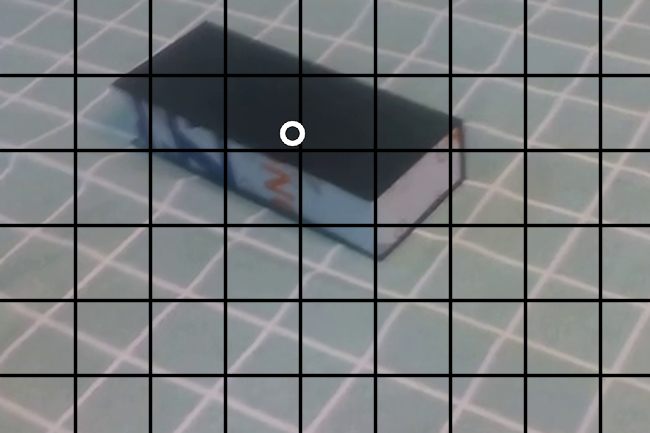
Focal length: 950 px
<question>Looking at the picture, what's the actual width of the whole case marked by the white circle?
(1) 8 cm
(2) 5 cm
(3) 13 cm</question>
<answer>1</answer>
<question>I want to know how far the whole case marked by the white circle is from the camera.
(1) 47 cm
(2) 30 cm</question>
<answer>1</answer>
